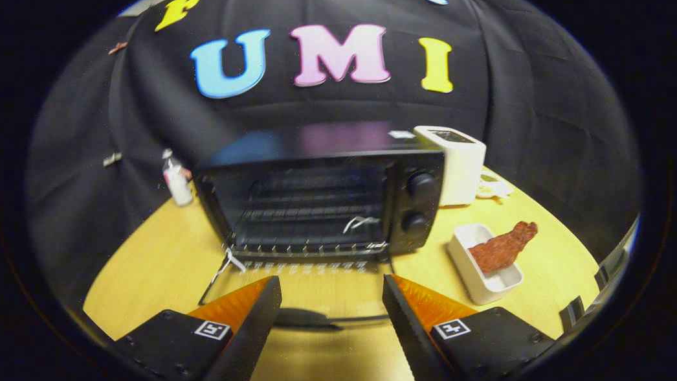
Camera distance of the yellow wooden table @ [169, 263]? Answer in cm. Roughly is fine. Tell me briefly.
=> The yellow wooden table @ [169, 263] has a depth from the camera of 31 centimetres.
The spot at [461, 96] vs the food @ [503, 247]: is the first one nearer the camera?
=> No.
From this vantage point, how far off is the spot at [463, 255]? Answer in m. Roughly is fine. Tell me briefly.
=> From where the picture was taken, the spot at [463, 255] is about 0.26 metres away.
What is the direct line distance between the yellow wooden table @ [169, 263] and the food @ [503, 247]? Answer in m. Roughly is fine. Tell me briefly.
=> The real-world distance between the yellow wooden table @ [169, 263] and the food @ [503, 247] is approximately 0.61 metres.
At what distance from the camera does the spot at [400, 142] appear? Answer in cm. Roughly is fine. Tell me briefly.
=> The depth of the spot at [400, 142] is 27 centimetres.
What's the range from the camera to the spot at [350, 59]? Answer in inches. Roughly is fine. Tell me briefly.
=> In this image, the depth of the spot at [350, 59] is roughly 25 inches.
